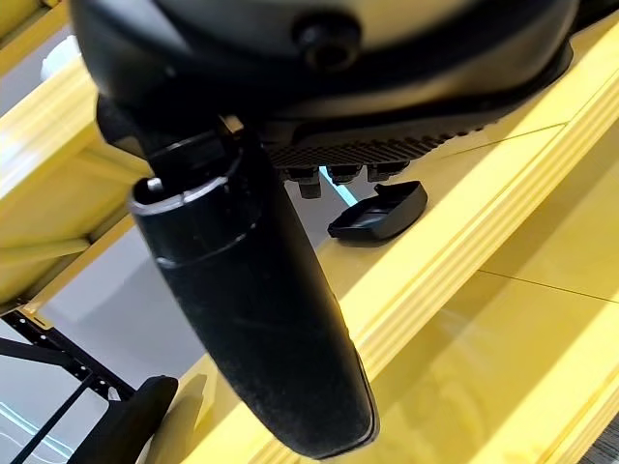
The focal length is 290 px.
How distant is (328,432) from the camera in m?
0.083

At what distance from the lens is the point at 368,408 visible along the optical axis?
90mm

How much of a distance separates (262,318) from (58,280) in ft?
2.604

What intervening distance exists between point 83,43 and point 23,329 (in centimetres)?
86.4

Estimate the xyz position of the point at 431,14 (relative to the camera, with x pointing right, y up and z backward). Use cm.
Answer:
(1.7, 3.2, -4.1)

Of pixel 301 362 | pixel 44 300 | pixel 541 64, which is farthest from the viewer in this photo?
pixel 44 300

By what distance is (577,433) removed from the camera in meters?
0.404

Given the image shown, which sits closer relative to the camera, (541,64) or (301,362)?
(541,64)

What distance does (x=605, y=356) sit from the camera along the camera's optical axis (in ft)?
1.454

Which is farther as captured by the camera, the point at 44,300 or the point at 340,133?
the point at 44,300

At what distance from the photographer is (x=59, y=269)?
0.636 m

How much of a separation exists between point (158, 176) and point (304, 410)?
0.221 ft

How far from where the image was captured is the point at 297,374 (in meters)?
0.072

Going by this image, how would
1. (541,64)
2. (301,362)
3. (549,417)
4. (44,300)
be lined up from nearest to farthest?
(541,64) → (301,362) → (549,417) → (44,300)

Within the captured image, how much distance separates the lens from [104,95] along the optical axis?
5.3cm

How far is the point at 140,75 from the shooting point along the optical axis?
4.8 cm

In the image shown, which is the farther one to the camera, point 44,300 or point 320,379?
point 44,300

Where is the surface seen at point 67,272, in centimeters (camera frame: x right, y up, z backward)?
(-53.0, -6.9, -63.9)

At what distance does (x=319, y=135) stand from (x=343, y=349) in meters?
0.055

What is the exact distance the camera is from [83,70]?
0.744 ft

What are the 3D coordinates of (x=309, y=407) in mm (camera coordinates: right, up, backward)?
(0, -44, -77)

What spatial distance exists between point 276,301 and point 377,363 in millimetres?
288
